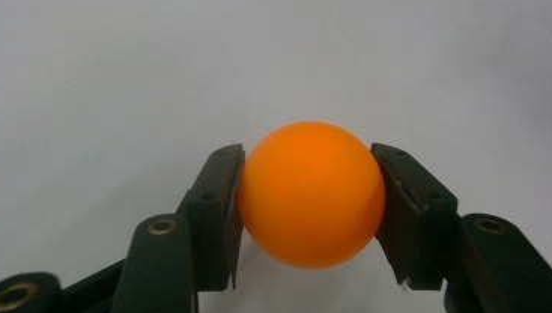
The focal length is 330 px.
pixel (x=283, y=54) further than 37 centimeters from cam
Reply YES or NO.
NO
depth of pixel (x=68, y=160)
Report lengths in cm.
13.5
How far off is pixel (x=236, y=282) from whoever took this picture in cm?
12.5
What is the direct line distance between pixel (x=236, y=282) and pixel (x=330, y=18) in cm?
17.1
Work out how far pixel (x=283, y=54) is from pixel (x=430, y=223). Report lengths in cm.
14.6
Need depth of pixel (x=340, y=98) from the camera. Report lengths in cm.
18.0
